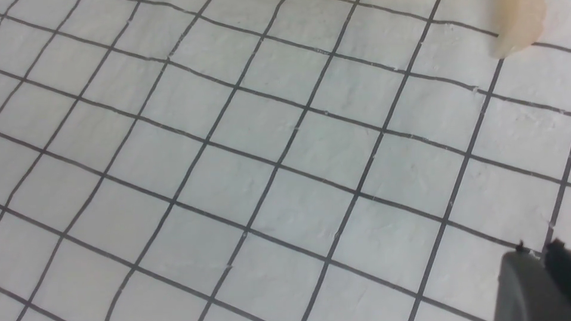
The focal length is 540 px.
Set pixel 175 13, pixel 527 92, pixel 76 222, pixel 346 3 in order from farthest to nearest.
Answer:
pixel 175 13
pixel 346 3
pixel 76 222
pixel 527 92

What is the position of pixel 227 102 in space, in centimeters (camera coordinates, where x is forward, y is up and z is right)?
(34.3, 3.6, -3.6)

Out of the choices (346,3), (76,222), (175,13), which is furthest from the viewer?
(175,13)

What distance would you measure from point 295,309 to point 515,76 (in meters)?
0.180

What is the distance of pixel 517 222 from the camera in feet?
0.876

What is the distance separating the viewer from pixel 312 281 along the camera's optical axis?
11.00 inches

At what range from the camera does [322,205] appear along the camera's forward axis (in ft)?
0.974

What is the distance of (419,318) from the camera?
259 mm

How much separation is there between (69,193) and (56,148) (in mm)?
36

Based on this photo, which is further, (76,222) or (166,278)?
(76,222)

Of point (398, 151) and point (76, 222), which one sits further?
point (76, 222)

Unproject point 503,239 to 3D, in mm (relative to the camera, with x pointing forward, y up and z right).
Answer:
(265, -40, 109)

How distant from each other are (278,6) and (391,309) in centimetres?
21.5

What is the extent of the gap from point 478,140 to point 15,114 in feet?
0.980

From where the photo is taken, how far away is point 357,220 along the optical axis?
288 mm

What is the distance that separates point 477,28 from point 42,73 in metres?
0.292

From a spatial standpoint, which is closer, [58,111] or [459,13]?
[459,13]

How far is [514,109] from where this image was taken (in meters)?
0.295

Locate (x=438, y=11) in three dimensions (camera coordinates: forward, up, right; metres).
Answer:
(0.337, 0.094, 0.096)

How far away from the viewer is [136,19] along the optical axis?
0.393m

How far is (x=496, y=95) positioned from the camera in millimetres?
302

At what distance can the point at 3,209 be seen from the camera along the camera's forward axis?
345 mm

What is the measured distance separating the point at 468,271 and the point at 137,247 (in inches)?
7.10
